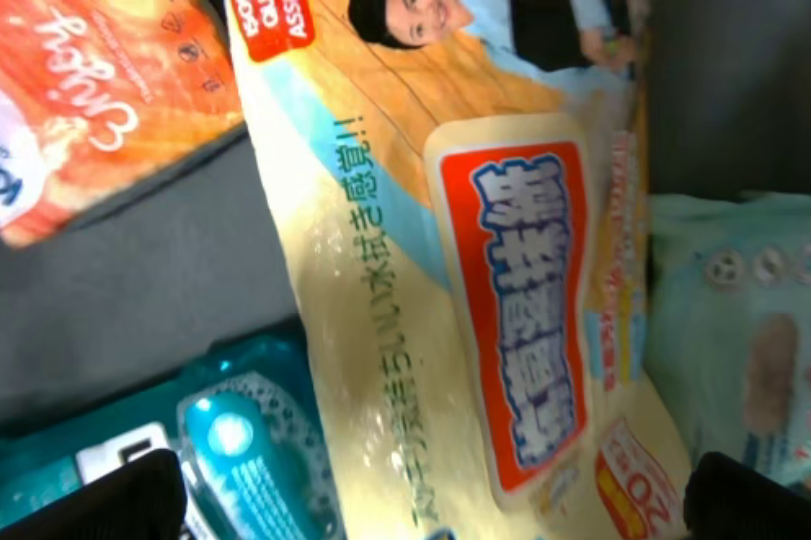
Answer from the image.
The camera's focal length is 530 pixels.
L/R of the orange pack at column 70, row 92 w.r.t. gripper - left
fingertip centering move for the mint-green pouch - 106 mm to the right, then 7 mm up
Wrist-cam up/down from the tool axis toward the orange pack at column 70, row 92 - up
axial distance tip to the orange pack at column 70, row 92 - 63 mm
